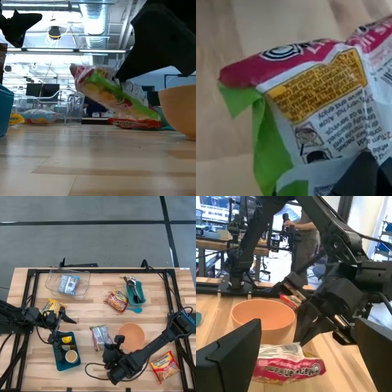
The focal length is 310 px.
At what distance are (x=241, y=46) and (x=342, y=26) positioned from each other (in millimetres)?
98

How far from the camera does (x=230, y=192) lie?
166 millimetres

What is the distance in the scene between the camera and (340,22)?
27.0 centimetres

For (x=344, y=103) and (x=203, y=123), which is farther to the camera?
(x=203, y=123)

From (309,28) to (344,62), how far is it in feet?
0.500

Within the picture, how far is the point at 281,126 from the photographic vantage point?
0.104m

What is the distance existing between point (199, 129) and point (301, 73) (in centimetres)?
9.4

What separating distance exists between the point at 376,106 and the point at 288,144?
32 millimetres

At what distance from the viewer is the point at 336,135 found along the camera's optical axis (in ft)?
0.335

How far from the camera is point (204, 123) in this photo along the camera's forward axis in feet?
0.585

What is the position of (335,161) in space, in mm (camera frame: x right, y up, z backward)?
(14, -21, -104)

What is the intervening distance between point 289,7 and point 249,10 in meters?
0.035

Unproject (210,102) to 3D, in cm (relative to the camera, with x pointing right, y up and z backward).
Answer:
(-4.6, -0.3, -18.6)

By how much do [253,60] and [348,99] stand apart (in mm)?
34

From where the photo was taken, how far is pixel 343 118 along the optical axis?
0.334 ft

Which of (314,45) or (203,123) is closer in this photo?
(314,45)

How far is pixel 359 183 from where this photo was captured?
0.250 ft

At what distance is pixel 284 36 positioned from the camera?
0.234 m

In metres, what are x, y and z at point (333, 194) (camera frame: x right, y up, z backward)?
(0.009, -0.023, -0.072)

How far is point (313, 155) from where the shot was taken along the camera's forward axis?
10.4 cm
